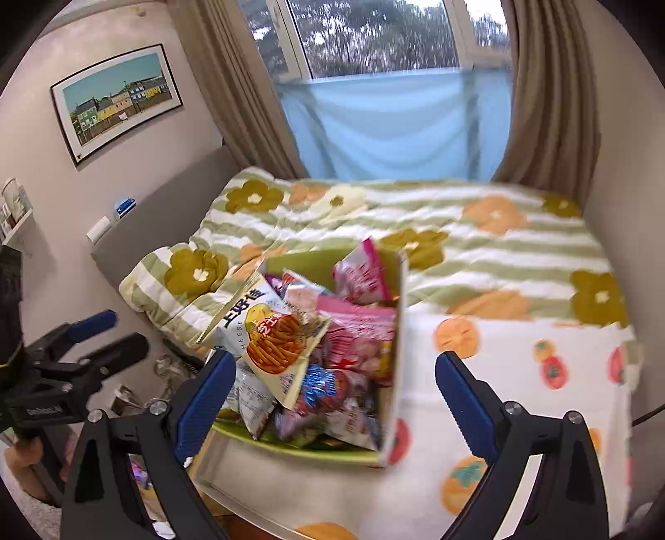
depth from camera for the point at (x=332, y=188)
around 1.150 metres
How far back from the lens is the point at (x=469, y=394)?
around 0.077 metres
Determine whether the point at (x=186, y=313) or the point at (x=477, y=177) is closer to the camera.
the point at (x=186, y=313)
